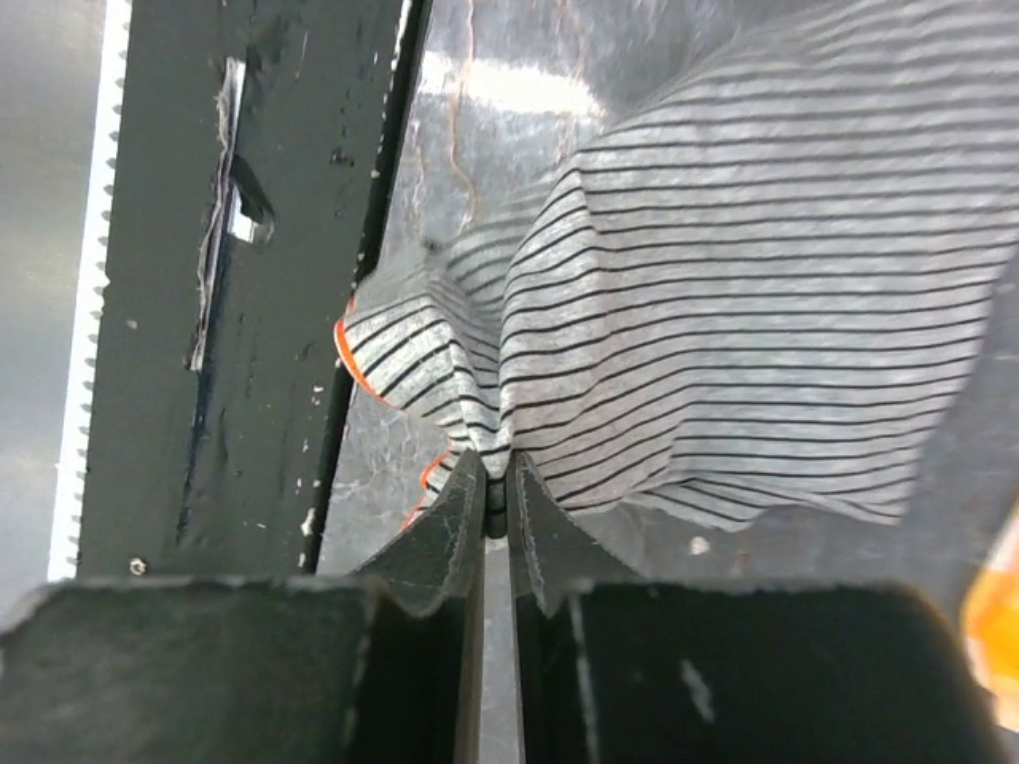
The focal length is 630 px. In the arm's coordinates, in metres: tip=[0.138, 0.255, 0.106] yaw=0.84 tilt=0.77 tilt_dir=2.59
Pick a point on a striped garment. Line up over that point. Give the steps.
Striped garment: pixel (720, 325)
Spot straight below the gripper: (542, 410)
Error right in the image ~ 0.061 m
Error up in the image ~ 0.033 m
Image right, in the arm's axes = (cos(yaw), sin(yaw)) = (cos(0.84), sin(0.84)) = (0.667, 0.745)
Image up, in the arm's axes = (-sin(yaw), cos(yaw)) = (-0.745, 0.667)
Move = error right * image right + error up * image up = 0.061 * (0.667, 0.745) + 0.033 * (-0.745, 0.667) = (0.016, 0.067) m
Goal = tip + move = (0.138, 0.255) + (0.016, 0.067) = (0.154, 0.322) m
Length of the move = sqrt(0.016**2 + 0.067**2) = 0.069 m
Lined up already (within 0.02 m)? 0.069 >= 0.02, so no
